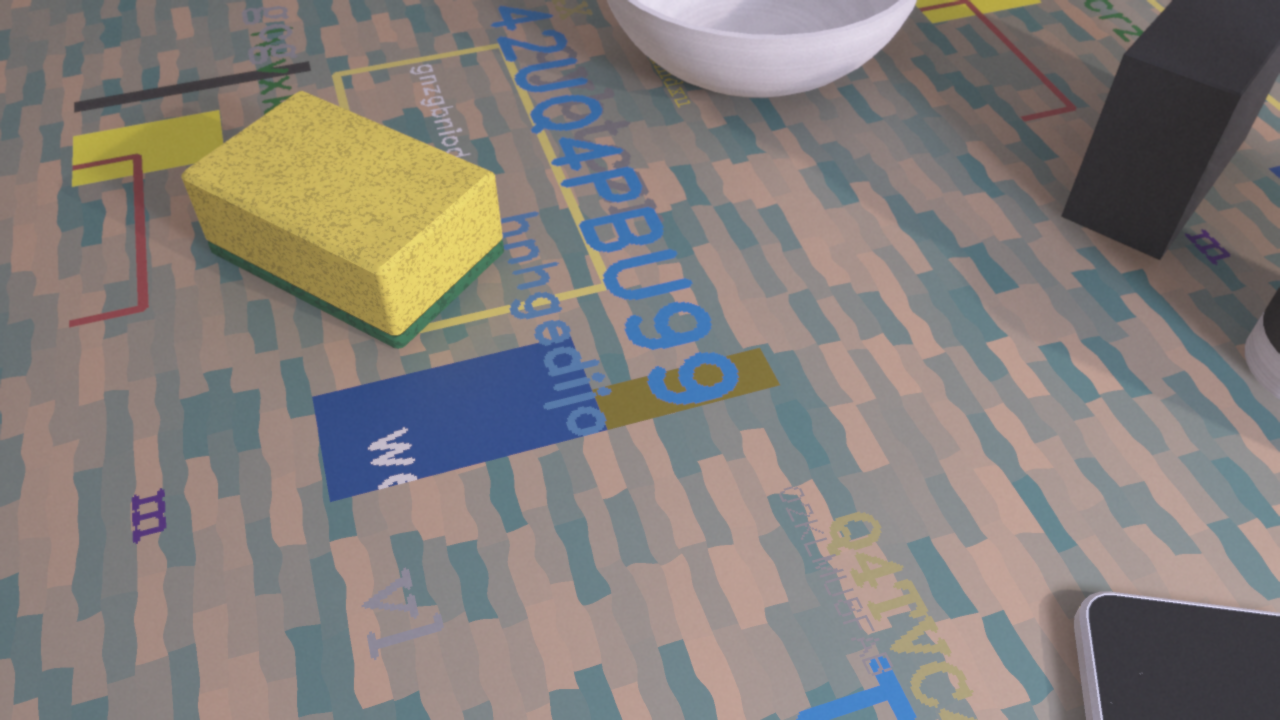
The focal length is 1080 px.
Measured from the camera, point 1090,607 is 30.5 cm away.
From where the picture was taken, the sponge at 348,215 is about 36.9 cm away.
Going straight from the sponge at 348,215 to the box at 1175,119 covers 28.6 cm.
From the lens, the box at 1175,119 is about 37.4 cm away.
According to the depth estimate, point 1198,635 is 30.0 cm from the camera.
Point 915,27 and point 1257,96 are 16.2 cm apart.
